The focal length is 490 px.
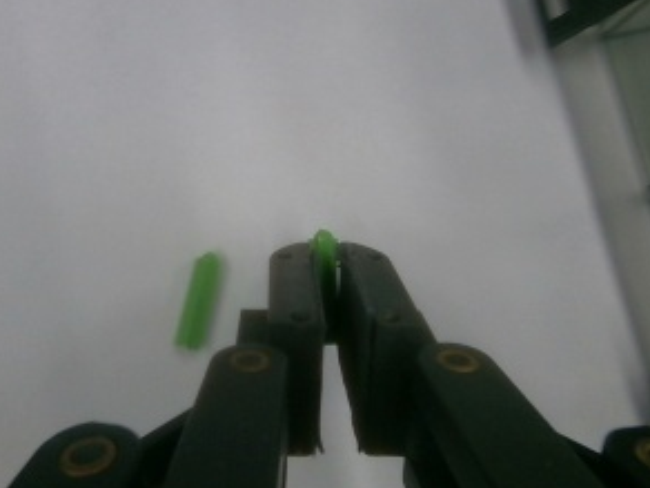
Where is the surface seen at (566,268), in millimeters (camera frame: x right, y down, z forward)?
(65, 7, 138)

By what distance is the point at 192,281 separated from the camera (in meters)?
0.13

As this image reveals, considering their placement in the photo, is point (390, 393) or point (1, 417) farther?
point (1, 417)

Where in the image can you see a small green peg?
(326, 246)

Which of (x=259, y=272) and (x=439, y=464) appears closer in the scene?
(x=439, y=464)

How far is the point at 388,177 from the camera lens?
5.38 inches

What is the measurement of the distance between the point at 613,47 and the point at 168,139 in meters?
0.13

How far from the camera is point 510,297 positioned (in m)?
0.14

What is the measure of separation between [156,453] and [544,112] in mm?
134

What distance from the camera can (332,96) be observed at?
5.44 inches

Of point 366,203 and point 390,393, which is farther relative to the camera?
point 366,203

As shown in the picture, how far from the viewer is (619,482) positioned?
56 mm

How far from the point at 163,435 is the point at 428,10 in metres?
0.13

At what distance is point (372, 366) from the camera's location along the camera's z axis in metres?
0.07

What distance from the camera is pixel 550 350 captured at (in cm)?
13.5

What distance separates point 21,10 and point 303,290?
4.90 inches

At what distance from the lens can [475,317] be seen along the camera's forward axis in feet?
0.44

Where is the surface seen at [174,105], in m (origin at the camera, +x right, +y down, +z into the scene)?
(-0.043, -0.039, 0.134)
